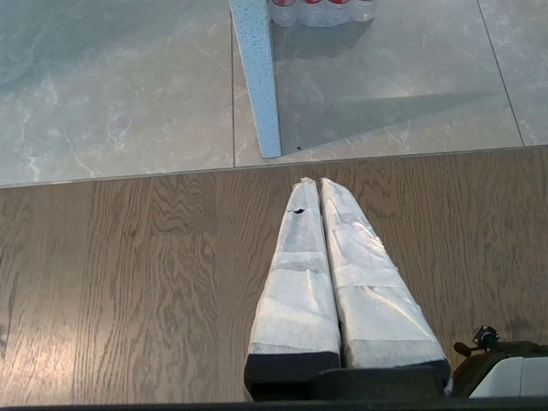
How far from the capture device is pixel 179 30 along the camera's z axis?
3.058ft

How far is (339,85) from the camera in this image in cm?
85.0

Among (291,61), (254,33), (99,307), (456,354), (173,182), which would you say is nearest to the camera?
(254,33)

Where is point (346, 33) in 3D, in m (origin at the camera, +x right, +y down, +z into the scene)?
(0.176, -0.416, 0.902)

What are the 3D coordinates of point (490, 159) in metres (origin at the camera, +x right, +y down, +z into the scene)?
(0.455, -0.096, 0.766)

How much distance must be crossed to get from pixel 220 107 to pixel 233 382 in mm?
569

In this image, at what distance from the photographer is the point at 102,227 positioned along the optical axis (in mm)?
758

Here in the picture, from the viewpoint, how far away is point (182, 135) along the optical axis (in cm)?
82.5

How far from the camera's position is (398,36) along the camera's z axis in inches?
35.06

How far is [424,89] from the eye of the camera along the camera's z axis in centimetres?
83.3

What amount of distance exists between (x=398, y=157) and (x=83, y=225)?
664 millimetres

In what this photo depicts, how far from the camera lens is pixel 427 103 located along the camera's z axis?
2.694 feet

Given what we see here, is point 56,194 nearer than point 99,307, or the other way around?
point 99,307

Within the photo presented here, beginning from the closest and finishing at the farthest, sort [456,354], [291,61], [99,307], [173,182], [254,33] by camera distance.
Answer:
[254,33] < [456,354] < [99,307] < [173,182] < [291,61]

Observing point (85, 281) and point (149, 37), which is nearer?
point (85, 281)

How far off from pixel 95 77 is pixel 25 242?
0.406 metres

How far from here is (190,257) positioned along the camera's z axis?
727mm

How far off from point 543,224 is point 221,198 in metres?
0.645

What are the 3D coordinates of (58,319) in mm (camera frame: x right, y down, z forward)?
(-403, 214, 700)

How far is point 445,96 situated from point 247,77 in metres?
0.511

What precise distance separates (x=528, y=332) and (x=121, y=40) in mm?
1088

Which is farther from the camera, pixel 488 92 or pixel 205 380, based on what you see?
pixel 488 92

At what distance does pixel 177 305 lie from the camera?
69.6 centimetres
